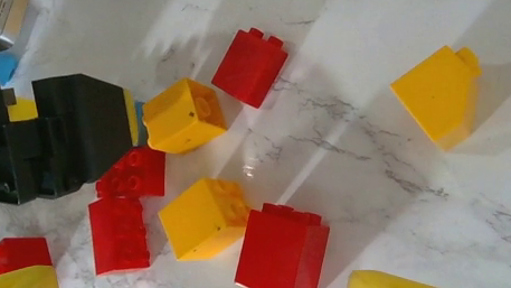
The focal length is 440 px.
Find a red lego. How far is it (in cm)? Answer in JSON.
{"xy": [285, 240], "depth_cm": 21.1}
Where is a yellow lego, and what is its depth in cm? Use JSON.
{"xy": [204, 221], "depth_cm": 24.0}
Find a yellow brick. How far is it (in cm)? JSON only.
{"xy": [437, 92], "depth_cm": 18.4}
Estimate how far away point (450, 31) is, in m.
0.215
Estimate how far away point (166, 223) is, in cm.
25.6
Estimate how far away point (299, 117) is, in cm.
25.5
